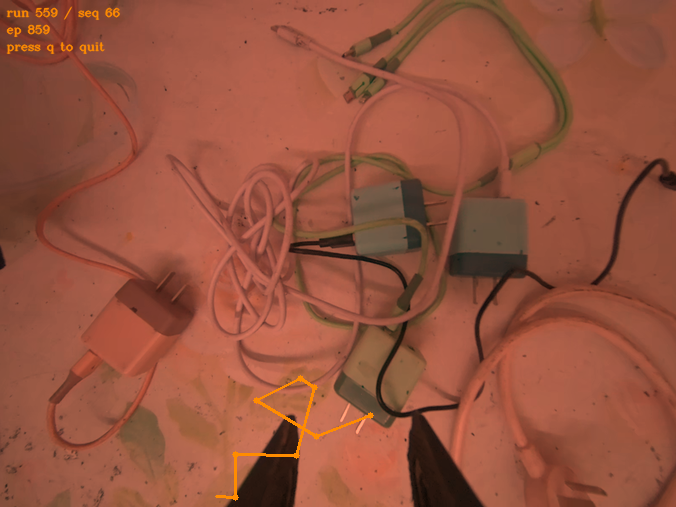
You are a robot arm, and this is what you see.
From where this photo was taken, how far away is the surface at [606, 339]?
16.7 centimetres
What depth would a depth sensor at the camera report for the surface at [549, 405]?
17.2 centimetres
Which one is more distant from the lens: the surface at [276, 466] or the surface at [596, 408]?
The surface at [596, 408]
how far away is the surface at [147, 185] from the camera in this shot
22.9 centimetres
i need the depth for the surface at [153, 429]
20.4 centimetres
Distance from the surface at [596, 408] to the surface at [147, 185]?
34.7 centimetres
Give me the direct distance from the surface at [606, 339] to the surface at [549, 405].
5.3 centimetres
